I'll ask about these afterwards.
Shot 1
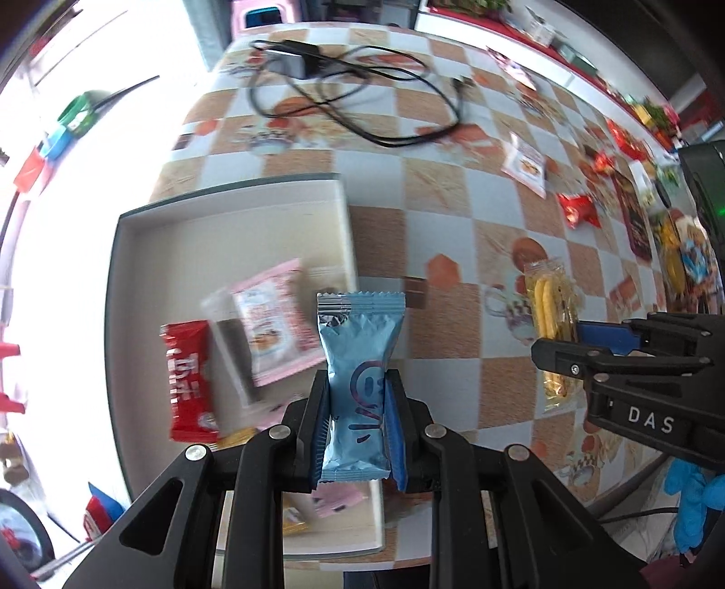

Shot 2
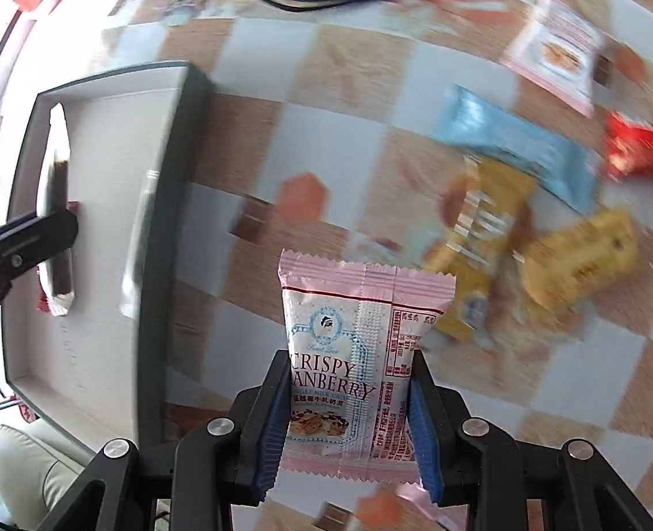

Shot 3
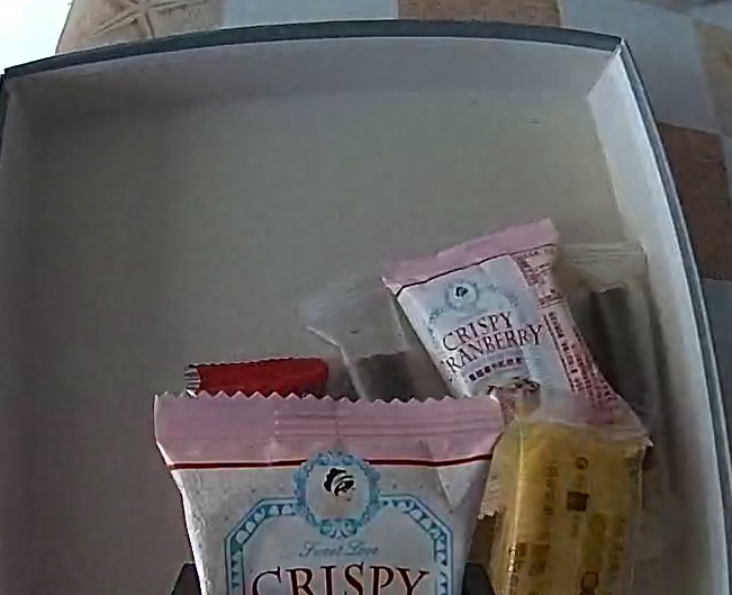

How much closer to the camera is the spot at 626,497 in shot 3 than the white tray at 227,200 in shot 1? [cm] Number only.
2.7
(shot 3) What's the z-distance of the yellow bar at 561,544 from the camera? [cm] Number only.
16.7
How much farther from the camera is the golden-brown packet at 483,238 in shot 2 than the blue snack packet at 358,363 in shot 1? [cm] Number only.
7.1
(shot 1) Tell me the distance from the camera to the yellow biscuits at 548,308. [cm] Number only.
14.2
